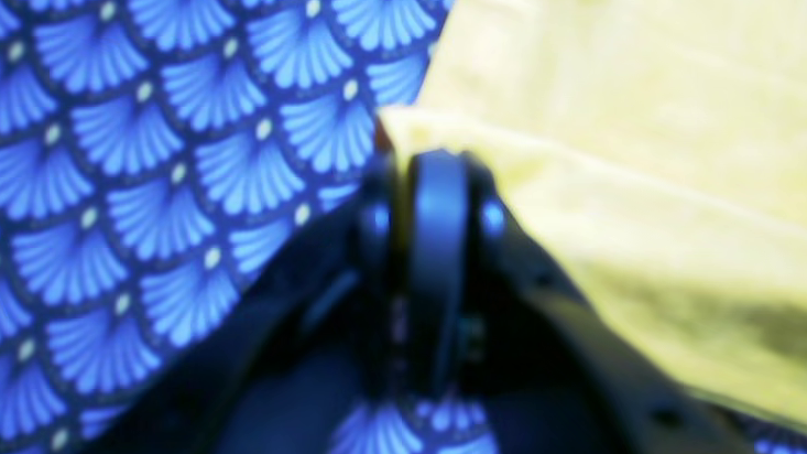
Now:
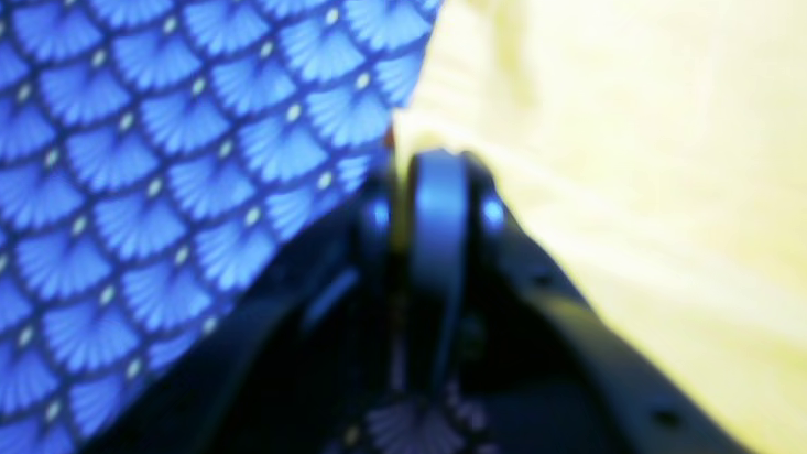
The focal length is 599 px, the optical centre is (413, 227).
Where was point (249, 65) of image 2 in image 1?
[289, 22]
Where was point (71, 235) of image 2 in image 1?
[79, 228]
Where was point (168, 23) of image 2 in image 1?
out of view
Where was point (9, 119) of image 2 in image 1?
out of view
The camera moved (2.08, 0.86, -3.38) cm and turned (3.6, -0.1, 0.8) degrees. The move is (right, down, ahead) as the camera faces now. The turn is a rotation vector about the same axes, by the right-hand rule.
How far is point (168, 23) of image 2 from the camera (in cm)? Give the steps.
Same point in image 1: out of view, so can't triangulate
Estimated depth ≈ 22.3 cm
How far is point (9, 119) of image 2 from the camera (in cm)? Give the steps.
Same point in image 1: out of view, so can't triangulate
Estimated depth ≈ 21.4 cm
